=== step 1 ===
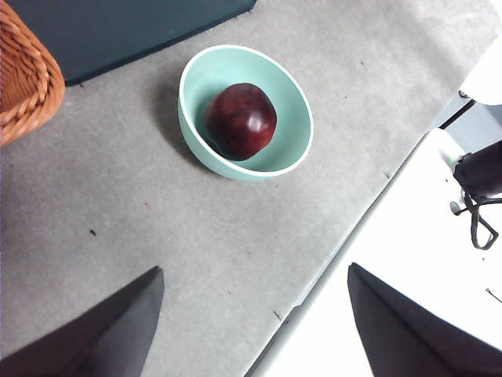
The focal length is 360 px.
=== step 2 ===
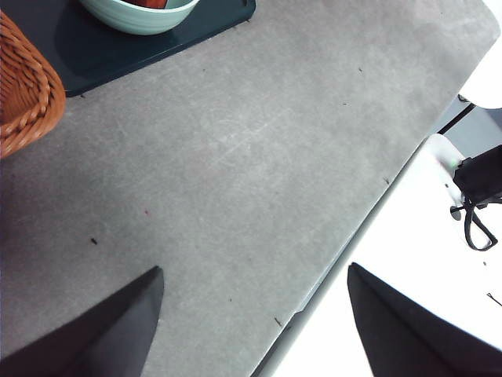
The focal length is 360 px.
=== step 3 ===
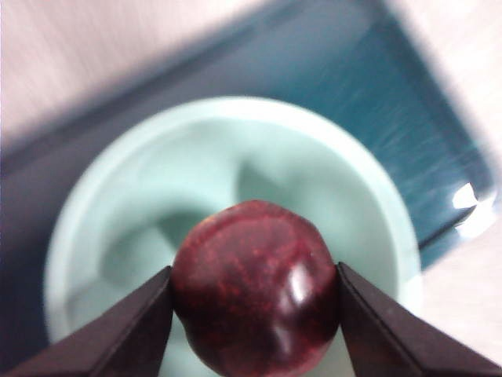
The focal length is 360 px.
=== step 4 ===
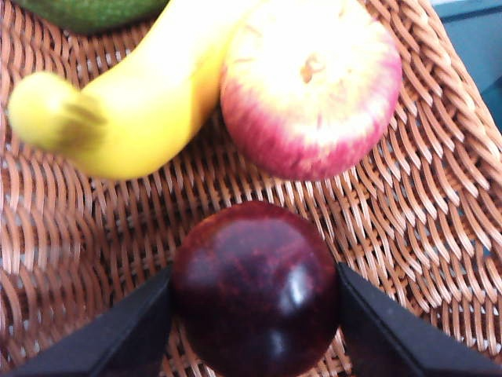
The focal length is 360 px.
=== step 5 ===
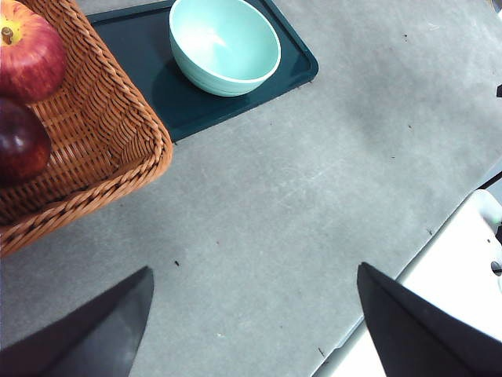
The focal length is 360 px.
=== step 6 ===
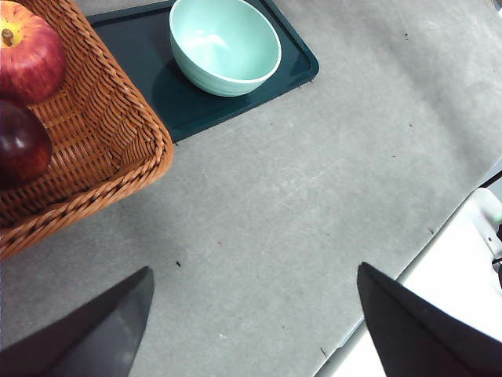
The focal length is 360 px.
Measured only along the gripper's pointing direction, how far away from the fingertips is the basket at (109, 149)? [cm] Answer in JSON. {"result_cm": 21.1}
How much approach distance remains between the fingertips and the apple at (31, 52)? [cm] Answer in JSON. {"result_cm": 17.8}
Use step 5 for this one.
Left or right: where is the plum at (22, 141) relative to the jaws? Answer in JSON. {"result": "left"}
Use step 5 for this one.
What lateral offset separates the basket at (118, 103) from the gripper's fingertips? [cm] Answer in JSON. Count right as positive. {"right_cm": -11.7}
